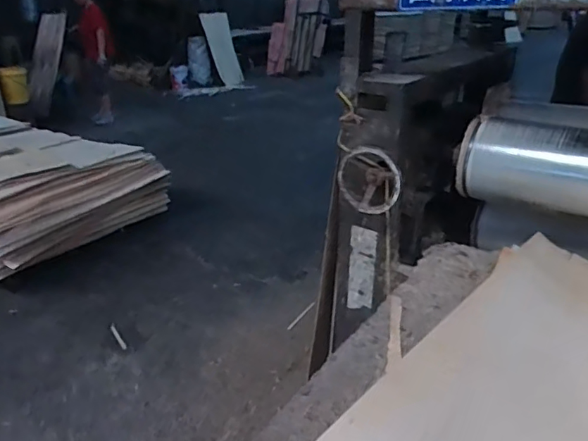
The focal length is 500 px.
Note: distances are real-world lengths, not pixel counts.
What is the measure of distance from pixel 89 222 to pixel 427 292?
84.33 inches

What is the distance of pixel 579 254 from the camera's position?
1.24 metres

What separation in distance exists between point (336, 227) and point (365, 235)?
88mm

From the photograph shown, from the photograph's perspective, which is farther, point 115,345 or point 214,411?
point 115,345

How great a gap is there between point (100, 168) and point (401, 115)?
2069 millimetres

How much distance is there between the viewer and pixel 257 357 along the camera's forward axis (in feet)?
6.92

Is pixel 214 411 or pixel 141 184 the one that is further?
pixel 141 184

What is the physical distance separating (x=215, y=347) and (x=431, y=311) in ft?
4.26

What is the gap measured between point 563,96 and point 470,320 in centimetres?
164.2

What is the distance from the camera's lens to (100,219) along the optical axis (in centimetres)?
277.1

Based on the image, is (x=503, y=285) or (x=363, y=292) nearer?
(x=503, y=285)

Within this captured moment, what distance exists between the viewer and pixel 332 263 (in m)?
1.44

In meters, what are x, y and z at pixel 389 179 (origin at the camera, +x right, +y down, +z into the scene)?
(0.216, -0.093, 1.150)

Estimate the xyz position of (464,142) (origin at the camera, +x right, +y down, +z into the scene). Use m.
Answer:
(0.417, -0.191, 1.252)

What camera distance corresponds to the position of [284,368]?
2.08m

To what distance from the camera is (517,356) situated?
0.79 m

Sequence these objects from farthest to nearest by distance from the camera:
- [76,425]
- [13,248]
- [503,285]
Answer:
[13,248] > [76,425] > [503,285]

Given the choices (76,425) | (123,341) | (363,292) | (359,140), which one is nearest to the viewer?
(359,140)

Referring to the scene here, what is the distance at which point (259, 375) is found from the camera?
2.03 metres

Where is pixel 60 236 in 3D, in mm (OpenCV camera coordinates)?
(-1228, 83, 2605)

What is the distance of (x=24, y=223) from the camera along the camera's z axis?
8.414ft

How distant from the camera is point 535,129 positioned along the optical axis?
117.4 cm

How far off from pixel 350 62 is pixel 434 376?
2.442 feet
